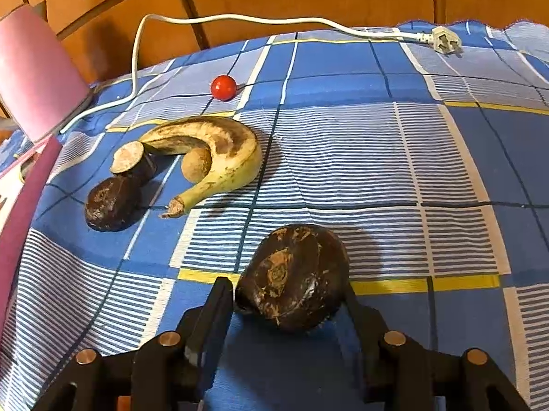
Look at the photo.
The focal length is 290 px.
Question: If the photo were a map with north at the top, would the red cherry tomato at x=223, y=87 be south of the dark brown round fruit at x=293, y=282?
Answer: no

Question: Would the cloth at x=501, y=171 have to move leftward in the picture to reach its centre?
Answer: yes

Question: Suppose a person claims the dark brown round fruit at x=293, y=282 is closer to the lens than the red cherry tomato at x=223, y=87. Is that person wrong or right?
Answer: right

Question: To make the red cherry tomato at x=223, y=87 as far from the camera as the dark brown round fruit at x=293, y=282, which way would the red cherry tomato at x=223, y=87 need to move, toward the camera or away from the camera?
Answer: toward the camera

